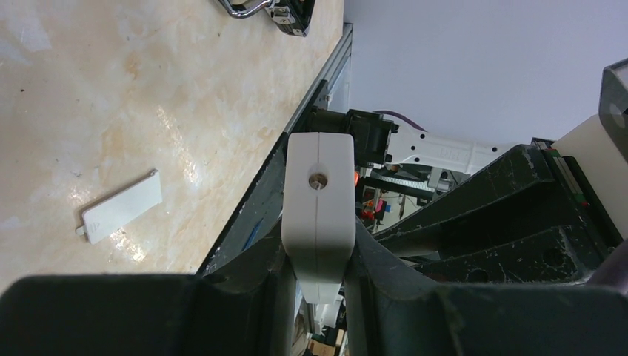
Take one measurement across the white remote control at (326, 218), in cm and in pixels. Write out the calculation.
True size ≈ 2.0 cm
Endpoints: (282, 218), (354, 218)
Size in pixels = 354 - 282 = 72 px
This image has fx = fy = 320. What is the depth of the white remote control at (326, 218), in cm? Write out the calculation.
Distance from the camera = focal length · true size / size in pixels = 320 · 2.0 / 72 = 8.9 cm
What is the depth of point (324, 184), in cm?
9.4
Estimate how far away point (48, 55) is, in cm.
14.9
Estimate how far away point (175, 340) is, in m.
0.032
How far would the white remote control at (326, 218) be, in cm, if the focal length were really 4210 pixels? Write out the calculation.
Distance from the camera = focal length · true size / size in pixels = 4210 · 2.0 / 72 = 116.9 cm
